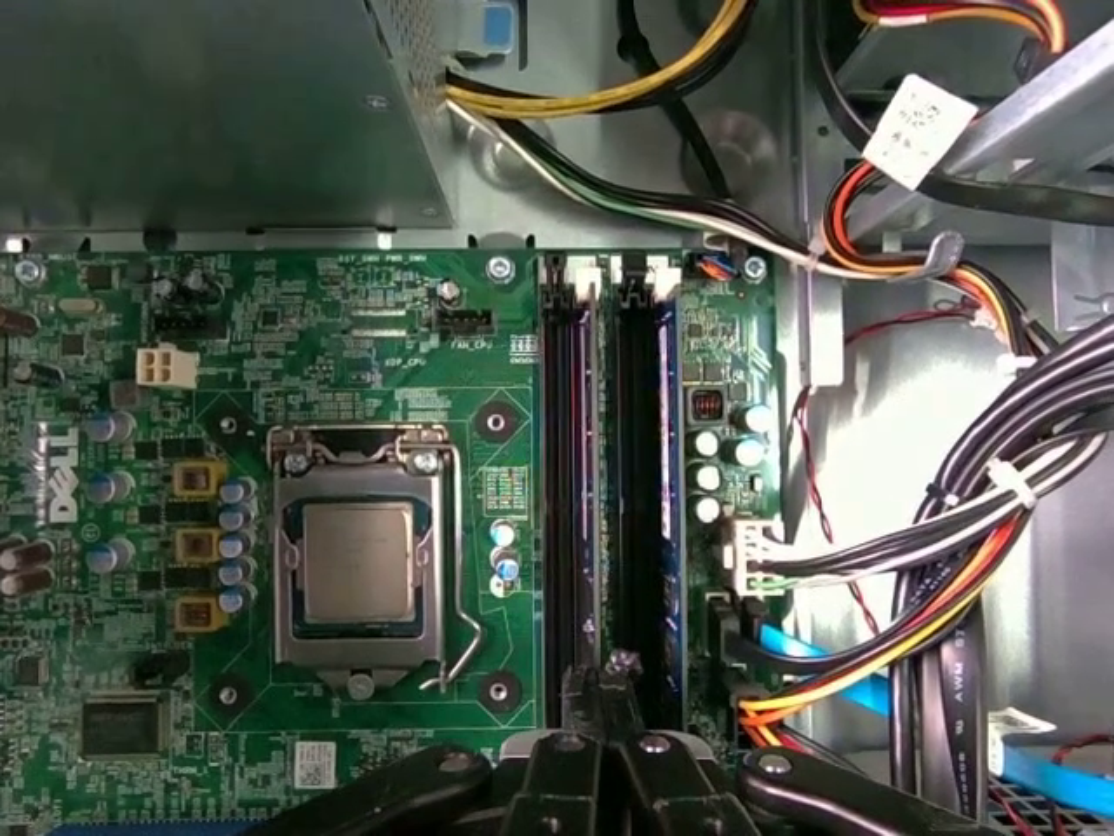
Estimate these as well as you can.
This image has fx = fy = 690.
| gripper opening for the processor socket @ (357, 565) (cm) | 3 |
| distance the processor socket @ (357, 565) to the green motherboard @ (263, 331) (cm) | 7 |
